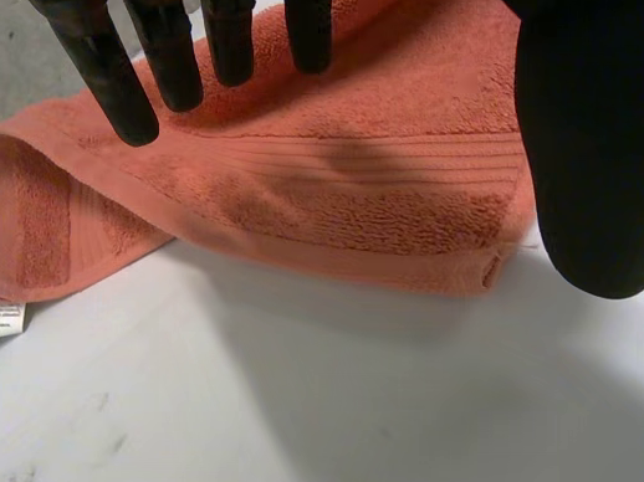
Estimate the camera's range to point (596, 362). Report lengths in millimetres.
Point (596, 362) is at a depth of 107 millimeters.

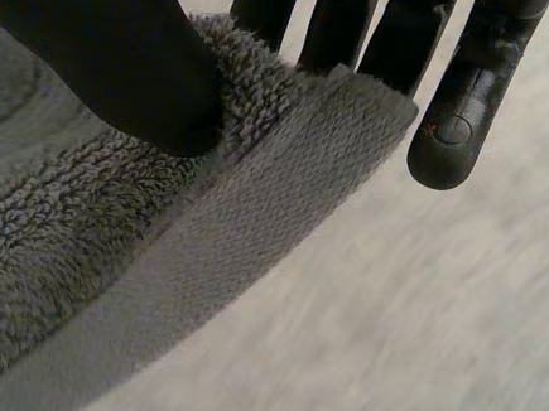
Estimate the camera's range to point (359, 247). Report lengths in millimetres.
Point (359, 247) is at a depth of 449 millimeters.

